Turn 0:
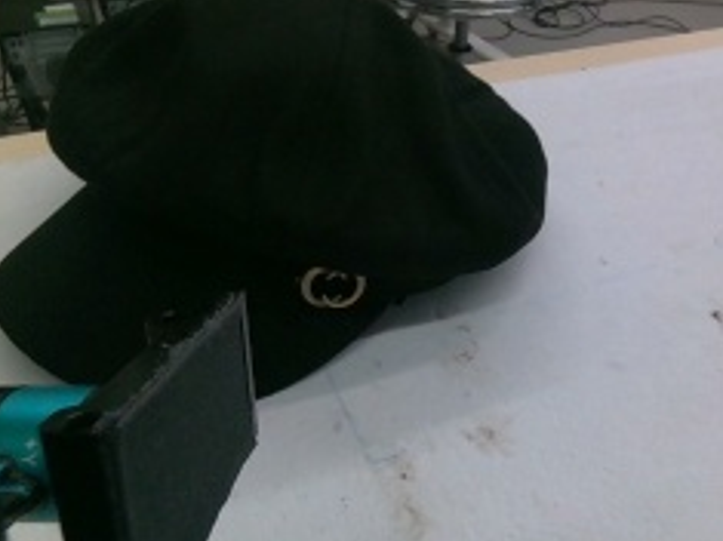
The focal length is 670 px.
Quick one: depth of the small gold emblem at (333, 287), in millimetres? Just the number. 261
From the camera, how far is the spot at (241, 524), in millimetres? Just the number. 220
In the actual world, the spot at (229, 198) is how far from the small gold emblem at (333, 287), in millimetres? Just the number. 51
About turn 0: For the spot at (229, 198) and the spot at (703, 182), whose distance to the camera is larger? spot at (703, 182)
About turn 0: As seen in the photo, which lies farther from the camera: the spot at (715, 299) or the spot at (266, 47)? spot at (715, 299)
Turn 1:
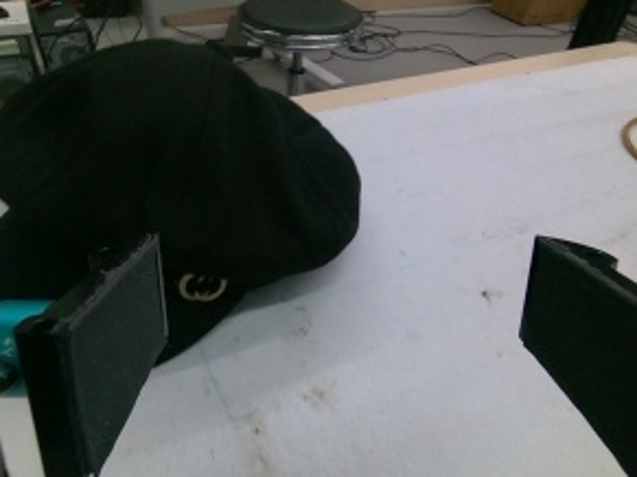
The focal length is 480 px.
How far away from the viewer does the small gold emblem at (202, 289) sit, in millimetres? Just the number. 242
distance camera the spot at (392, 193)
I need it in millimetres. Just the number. 366
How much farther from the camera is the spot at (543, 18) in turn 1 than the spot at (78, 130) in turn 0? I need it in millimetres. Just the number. 2554
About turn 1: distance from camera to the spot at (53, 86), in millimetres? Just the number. 233
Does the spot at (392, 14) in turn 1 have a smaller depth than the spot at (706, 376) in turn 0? no
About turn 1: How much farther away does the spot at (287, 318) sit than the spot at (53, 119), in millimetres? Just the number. 42
